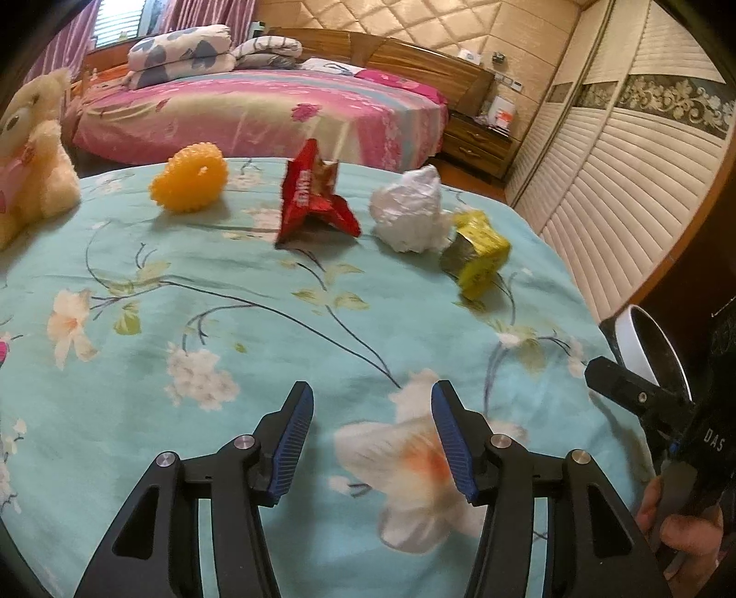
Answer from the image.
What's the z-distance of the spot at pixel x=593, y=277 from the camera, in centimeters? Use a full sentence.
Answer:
From where the picture was taken, the spot at pixel x=593, y=277 is about 61.1 centimeters away.
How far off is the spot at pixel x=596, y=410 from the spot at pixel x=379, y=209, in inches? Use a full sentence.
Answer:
The distance of the spot at pixel x=379, y=209 from the spot at pixel x=596, y=410 is about 10.2 inches.
